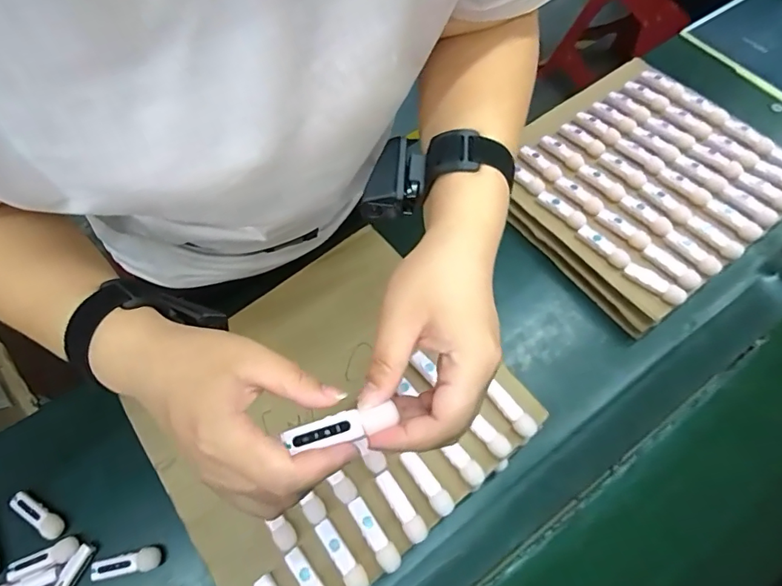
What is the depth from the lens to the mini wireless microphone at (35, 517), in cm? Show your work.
Opposite edges: (15, 494), (60, 535)
Actual span across the line of sight ≈ 6.4 cm
Span in the image = √((60 − 15)² + (535 − 494)²) = 61 px
Focal length ≈ 470 px
Depth = focal length × actual span ÷ span in the image = 470 × 6.4 ÷ 61 = 49.3 cm
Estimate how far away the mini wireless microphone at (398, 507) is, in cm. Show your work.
Opposite edges: (382, 472), (422, 541)
Actual span across the line of sight ≈ 7.5 cm
Span in the image = √((422 − 382)² + (541 − 472)²) = 80 px
Depth = focal length × actual span ÷ span in the image = 470 × 7.5 ÷ 80 = 44.1 cm
